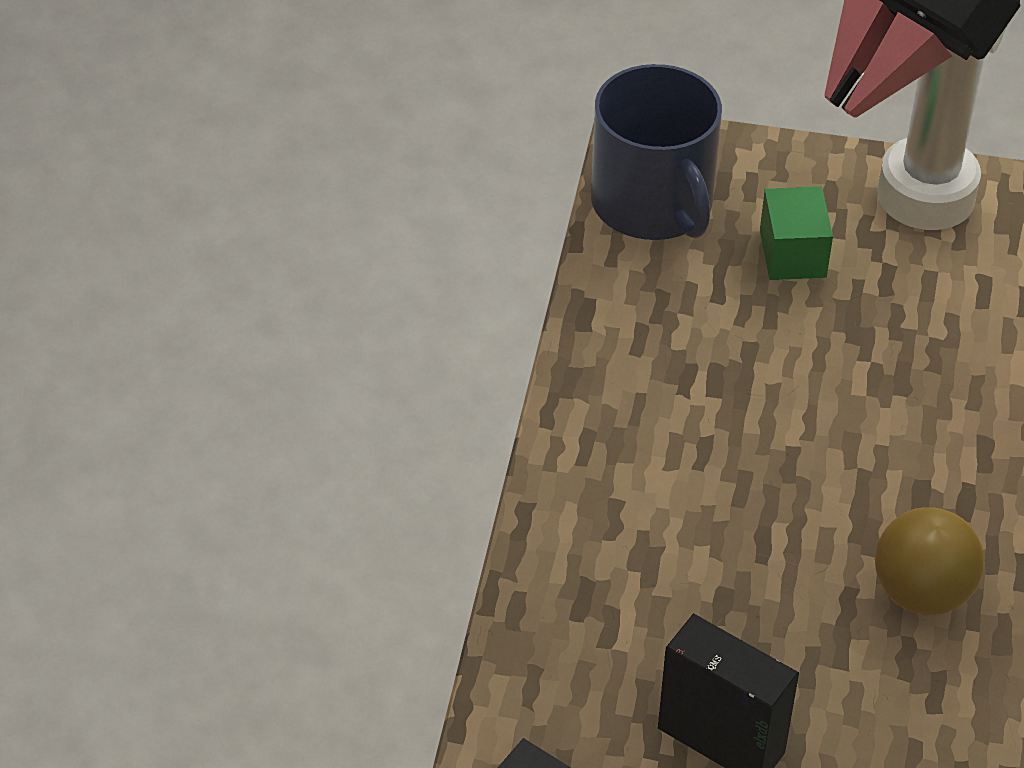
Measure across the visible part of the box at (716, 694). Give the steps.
Real size ~ 8.4 cm
Edge pixels: (664, 665), (787, 734)
Size in the image = sqrt((787 - 664)**2 + (734 - 665)**2) = 141 px
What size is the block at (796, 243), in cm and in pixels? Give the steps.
Real size ~ 6.4 cm
Edge pixels: (794, 188), (798, 278)
Size in the image = sqrt((798 - 794)**2 + (278 - 188)**2) = 90 px
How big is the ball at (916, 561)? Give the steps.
Real size ~ 6.5 cm
Edge pixels: (875, 561), (983, 561)
Size in the image = 983 - 875 = 108 px
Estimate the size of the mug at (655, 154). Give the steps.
Real size ~ 12.5 cm
Edge pixels: (652, 239), (660, 64)
Size in the image = sqrt((660 - 652)**2 + (239 - 64)**2) = 175 px
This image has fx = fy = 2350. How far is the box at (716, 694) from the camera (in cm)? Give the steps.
Depth = focal length * real size / size in the image = 2350 * 8.4 / 141 = 140.0 cm
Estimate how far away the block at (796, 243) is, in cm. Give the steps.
Depth = focal length * real size / size in the image = 2350 * 6.4 / 90 = 167.1 cm
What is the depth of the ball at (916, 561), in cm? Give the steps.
Depth = focal length * real size / size in the image = 2350 * 6.5 / 108 = 141.4 cm
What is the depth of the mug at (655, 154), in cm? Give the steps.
Depth = focal length * real size / size in the image = 2350 * 12.5 / 175 = 167.9 cm
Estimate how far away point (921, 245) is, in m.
1.687
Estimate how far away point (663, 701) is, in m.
1.390
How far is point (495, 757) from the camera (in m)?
1.401
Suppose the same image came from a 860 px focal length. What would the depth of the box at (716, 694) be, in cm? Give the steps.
Depth = focal length * real size / size in the image = 860 * 8.4 / 141 = 51.2 cm
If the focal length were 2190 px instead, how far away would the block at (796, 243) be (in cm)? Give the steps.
Depth = focal length * real size / size in the image = 2190 * 6.4 / 90 = 155.7 cm
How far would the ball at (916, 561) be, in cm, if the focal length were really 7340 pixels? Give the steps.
Depth = focal length * real size / size in the image = 7340 * 6.5 / 108 = 441.8 cm
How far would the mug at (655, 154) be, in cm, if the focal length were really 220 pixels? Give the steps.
Depth = focal length * real size / size in the image = 220 * 12.5 / 175 = 15.7 cm
